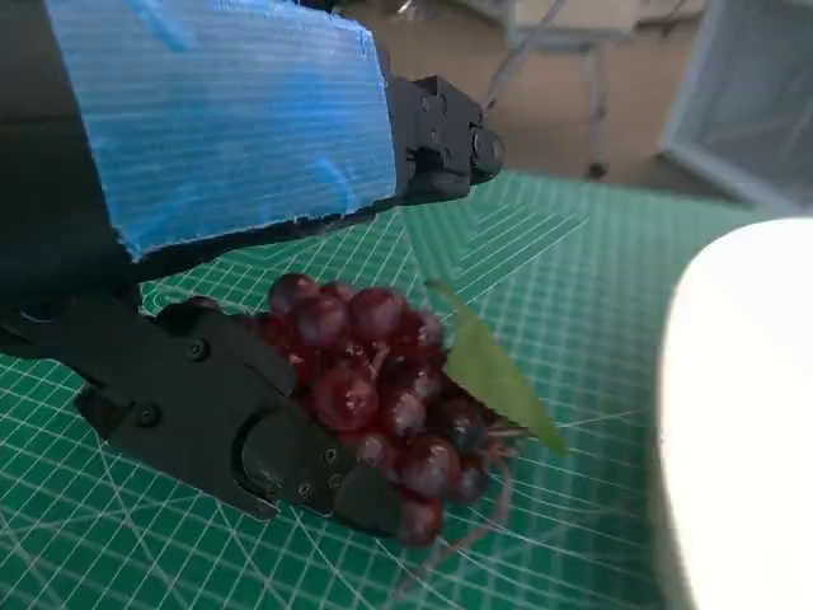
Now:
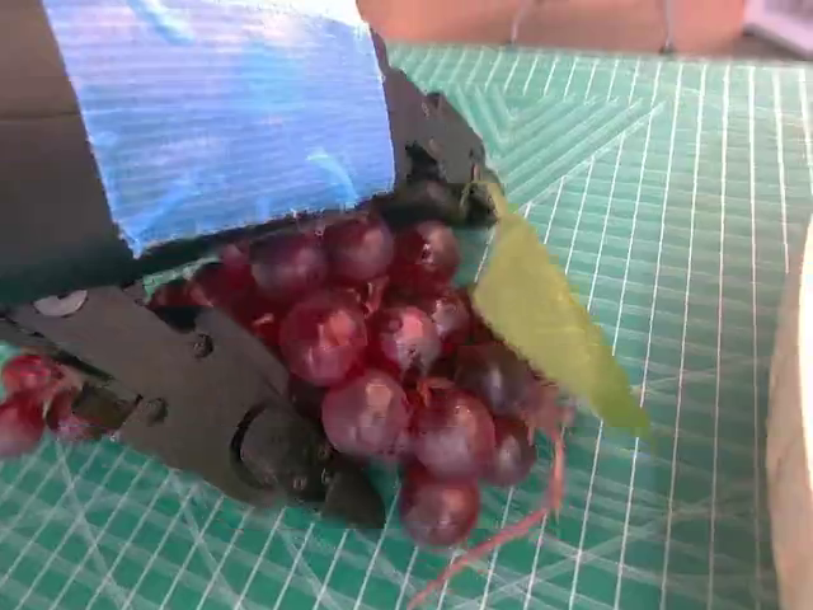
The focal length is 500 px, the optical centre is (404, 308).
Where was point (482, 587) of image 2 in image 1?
[456, 566]
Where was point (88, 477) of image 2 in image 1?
[136, 486]
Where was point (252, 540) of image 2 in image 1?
[276, 536]
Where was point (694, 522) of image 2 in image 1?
[603, 518]
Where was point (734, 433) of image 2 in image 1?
[633, 458]
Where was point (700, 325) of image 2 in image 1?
[612, 382]
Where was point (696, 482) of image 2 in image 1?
[605, 490]
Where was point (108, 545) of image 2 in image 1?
[157, 539]
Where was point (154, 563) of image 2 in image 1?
[196, 552]
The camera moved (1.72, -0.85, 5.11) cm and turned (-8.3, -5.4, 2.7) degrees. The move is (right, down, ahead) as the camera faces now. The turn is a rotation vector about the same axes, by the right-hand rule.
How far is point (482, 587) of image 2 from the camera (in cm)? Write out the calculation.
Match in image 1: (456, 566)
Lens distortion: small
Corrected for the turn = (456, 566) rotated by (8.3, 5.4, -2.7) degrees = (510, 480)
Disparity in y = 480 - 587 = -107 px
Pixels from centre = 480 - 308 = 172 px
Depth = (focal length * move down - pixels from centre * move ahead) / disparity = (500 * (-0.85) - 172 * 5.11) / (-107) = (-425 - 878.92) / (-107) = -1303.92 / (-107) = 12.2 cm
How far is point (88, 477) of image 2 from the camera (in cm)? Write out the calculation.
Match in image 1: (136, 486)
Lens distortion: small
Corrected for the turn = (136, 486) rotated by (8.3, 5.4, -2.7) degrees = (209, 412)
Disparity in x = 209 - 88 = 121 px
Pixels from centre = 209 - 404 = -195 px
Depth = (focal length * move right - pixels from centre * move ahead) / disparity = (500 * 1.72 - (-195) * 5.11) / 121 = (860 - (-996.45)) / 121 = 1856.45 / 121 = 15.3 cm
